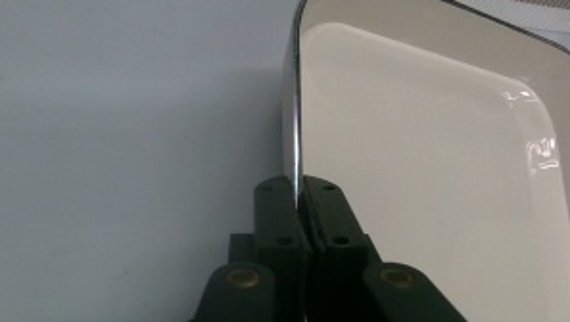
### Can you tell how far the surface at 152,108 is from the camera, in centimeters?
It's about 13.7 cm away.

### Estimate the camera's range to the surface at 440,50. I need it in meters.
About 0.206 m from the camera.

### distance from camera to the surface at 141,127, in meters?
Roughly 0.134 m from the viewpoint.

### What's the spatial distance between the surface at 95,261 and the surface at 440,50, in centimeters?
They're about 17.6 cm apart.

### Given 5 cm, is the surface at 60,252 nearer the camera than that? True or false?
false

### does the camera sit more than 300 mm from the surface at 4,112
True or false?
false

